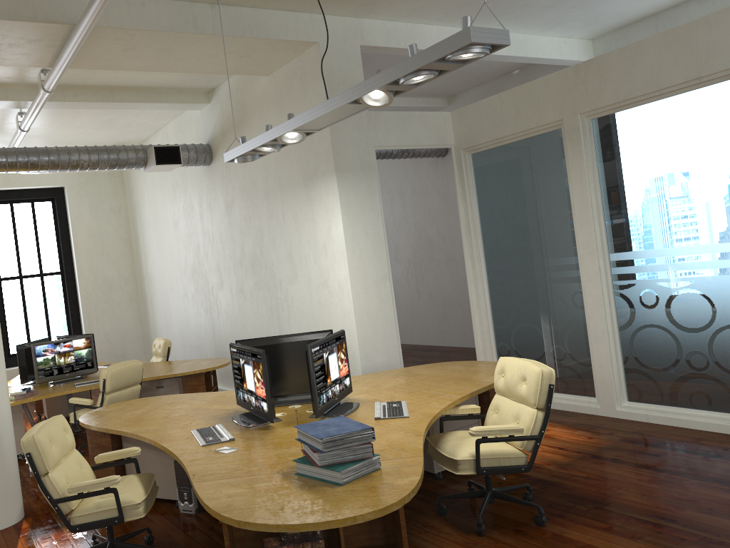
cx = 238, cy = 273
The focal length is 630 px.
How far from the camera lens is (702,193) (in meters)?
5.29

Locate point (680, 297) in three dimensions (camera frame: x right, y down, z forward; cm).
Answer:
(387, 21, 554)

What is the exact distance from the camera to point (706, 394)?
544 cm

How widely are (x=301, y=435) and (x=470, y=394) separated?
188 cm

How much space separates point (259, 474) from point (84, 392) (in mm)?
6527

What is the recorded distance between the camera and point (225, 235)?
9029 millimetres

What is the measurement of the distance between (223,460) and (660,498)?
2.95 metres

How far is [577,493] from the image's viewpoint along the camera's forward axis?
445 centimetres

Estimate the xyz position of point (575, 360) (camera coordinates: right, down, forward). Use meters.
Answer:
(3.45, 0.89, 6.48)

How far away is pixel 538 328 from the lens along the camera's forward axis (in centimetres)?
682

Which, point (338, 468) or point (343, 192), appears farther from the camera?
point (343, 192)

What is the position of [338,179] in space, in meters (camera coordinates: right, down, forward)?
(1.05, -0.99, 6.64)

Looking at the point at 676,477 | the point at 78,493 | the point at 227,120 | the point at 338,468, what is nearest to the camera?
the point at 338,468

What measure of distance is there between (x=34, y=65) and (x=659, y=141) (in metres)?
5.82

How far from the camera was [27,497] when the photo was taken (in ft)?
19.5

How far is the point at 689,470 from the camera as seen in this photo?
460 cm

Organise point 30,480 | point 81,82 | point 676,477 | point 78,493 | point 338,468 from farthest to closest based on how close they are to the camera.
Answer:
point 81,82, point 30,480, point 676,477, point 78,493, point 338,468

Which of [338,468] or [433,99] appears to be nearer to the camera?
[338,468]

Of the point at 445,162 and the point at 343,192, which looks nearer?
the point at 343,192

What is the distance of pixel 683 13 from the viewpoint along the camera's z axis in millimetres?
7775

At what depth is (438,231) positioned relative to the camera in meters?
11.7

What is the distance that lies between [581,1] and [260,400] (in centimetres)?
616

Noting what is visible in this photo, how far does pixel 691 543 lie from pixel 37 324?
18309mm
